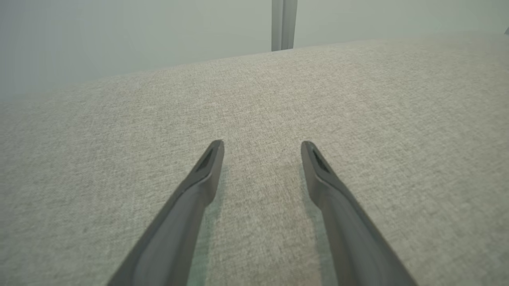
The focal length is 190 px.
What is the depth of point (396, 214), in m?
0.09
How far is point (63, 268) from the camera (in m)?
0.08
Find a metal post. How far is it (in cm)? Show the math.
Position in the image: (282, 24)
Opposite edges: (271, 25), (295, 25)
Span in pixels = 295 − 271 = 24 px
Real span ≈ 7.0 cm
Distance = focal length × real span / span in pixels = 190 × 7.0 / 24 = 55.4 cm
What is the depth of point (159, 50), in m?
0.49
